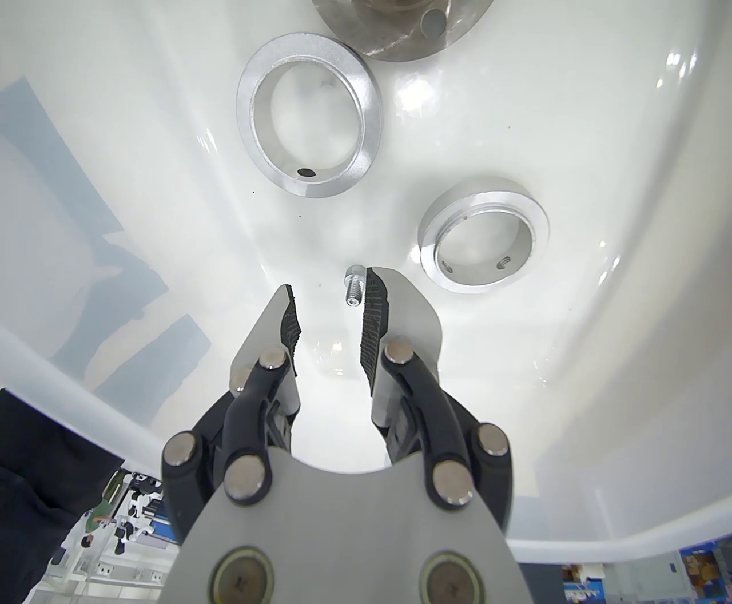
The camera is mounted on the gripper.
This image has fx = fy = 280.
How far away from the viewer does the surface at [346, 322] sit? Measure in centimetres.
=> 17.3
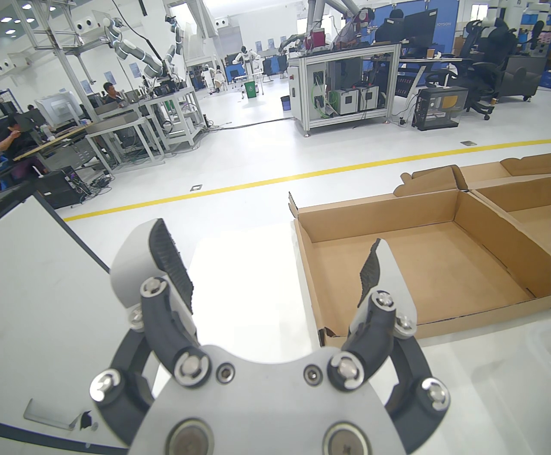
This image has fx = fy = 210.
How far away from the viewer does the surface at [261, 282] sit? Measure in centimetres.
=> 36.5
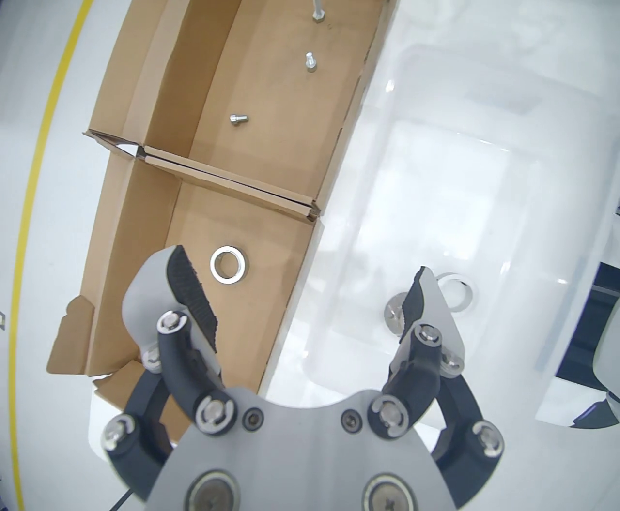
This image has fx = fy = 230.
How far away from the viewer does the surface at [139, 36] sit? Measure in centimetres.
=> 36.5
